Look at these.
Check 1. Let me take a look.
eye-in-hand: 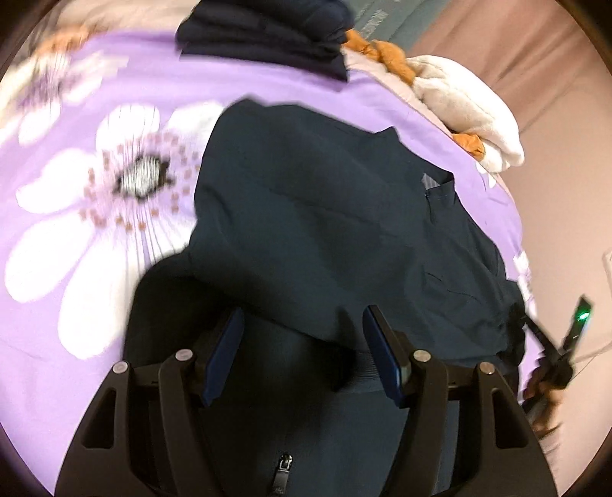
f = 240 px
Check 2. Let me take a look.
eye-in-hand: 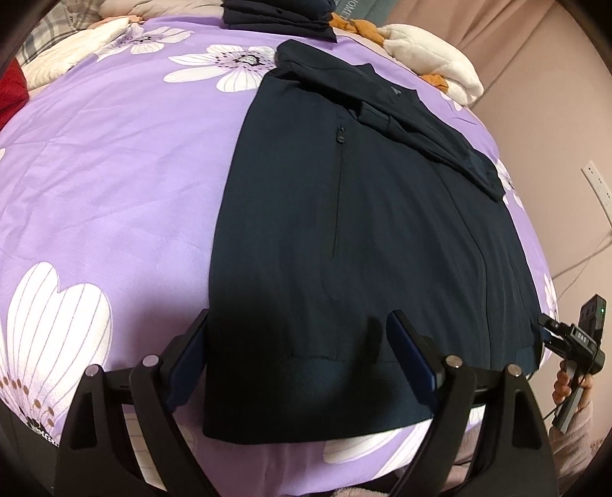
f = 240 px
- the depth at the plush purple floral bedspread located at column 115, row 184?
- around 0.119 metres
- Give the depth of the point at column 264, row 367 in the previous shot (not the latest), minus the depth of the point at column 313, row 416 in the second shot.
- 0.027 metres
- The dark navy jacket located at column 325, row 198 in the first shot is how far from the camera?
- around 0.175 metres
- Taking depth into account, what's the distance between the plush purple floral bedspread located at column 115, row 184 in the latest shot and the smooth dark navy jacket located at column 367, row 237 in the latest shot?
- around 0.185 metres
